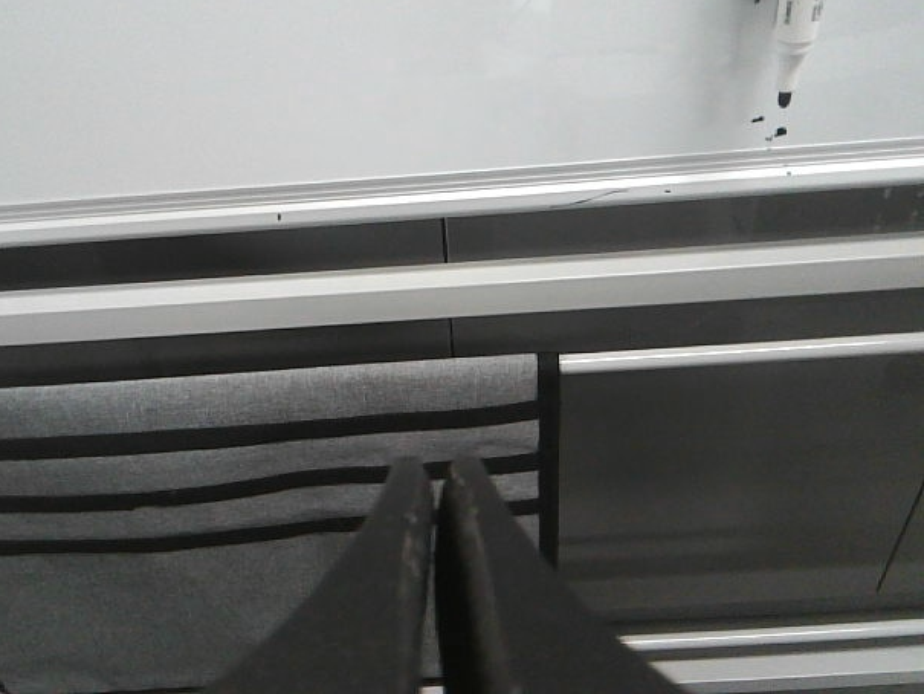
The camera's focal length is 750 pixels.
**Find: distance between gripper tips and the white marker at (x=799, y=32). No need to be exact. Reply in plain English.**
Right now, the white marker at (x=799, y=32) is 0.23 metres from the gripper tips.

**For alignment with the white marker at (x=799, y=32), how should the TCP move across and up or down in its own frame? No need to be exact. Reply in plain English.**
The sideways and vertical offset from the gripper's axis to the white marker at (x=799, y=32) is 0.13 metres right and 0.06 metres up.

